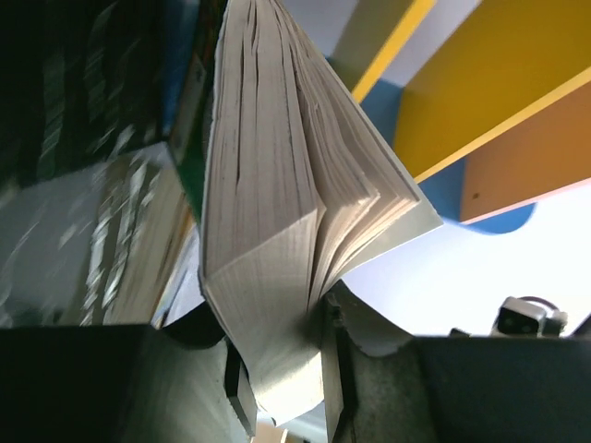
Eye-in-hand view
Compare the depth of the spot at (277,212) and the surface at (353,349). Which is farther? the spot at (277,212)
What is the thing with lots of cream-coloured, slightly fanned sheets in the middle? A book
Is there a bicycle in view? No, there isn't.
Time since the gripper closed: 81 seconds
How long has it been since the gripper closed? It has been 81 seconds since the gripper closed.
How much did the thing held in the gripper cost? The photo can't show its price.
